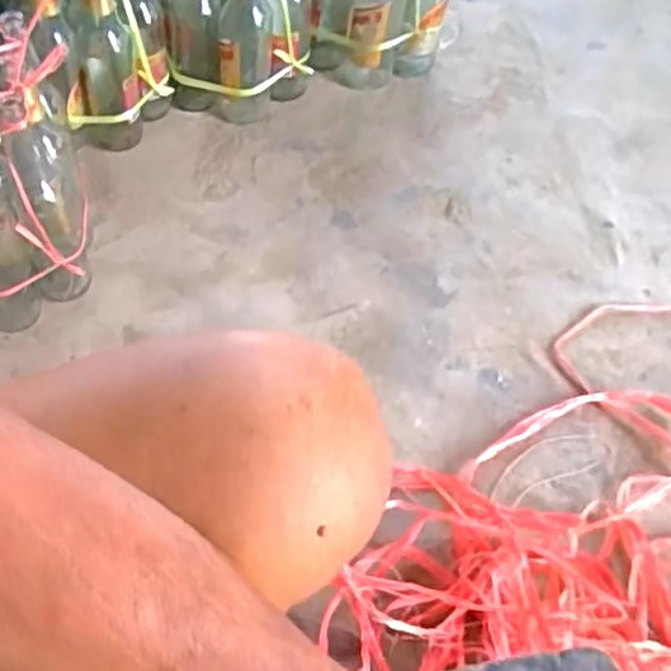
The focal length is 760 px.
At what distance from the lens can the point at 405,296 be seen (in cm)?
96.7

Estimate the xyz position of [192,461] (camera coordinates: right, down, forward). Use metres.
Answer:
(-0.050, 0.043, 0.256)

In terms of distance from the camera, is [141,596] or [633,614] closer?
[141,596]

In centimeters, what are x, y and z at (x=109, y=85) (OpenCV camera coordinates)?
(-30.2, -33.4, 98.0)

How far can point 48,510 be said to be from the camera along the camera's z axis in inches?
8.09

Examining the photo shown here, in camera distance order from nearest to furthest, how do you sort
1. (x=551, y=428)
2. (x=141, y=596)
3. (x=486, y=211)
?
(x=141, y=596) < (x=551, y=428) < (x=486, y=211)

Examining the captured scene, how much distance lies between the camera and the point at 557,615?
28.41 inches

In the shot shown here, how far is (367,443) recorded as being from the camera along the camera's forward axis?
0.287 metres

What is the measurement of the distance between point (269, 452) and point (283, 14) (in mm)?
885

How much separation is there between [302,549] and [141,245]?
72.5 cm

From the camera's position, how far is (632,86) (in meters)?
1.279

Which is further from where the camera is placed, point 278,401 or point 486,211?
point 486,211

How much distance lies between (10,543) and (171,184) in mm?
866

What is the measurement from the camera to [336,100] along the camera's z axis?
3.875ft

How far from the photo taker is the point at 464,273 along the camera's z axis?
1011 mm

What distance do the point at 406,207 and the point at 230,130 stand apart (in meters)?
0.279

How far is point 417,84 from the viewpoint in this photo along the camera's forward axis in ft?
3.906

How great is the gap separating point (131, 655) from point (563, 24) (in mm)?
1391

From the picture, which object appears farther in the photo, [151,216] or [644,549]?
[151,216]

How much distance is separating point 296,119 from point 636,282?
50.6cm

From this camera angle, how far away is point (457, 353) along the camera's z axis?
937mm

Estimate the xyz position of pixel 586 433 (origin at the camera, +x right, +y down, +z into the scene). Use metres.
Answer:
(0.257, 0.106, 0.909)

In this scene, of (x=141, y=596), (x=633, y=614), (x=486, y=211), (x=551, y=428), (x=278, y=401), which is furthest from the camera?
(x=486, y=211)
